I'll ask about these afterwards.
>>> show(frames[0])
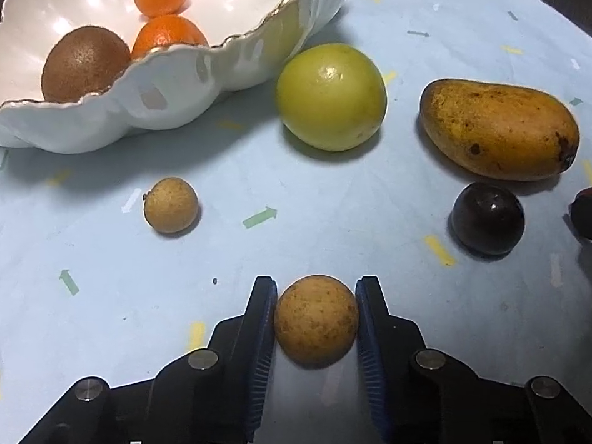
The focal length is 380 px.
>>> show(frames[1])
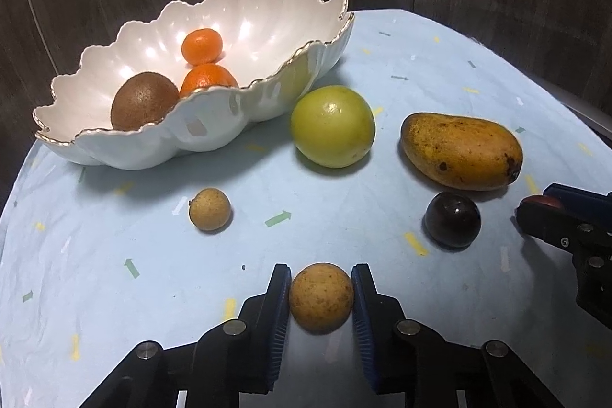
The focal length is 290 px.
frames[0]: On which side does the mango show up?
Right.
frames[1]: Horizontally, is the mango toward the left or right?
Right.
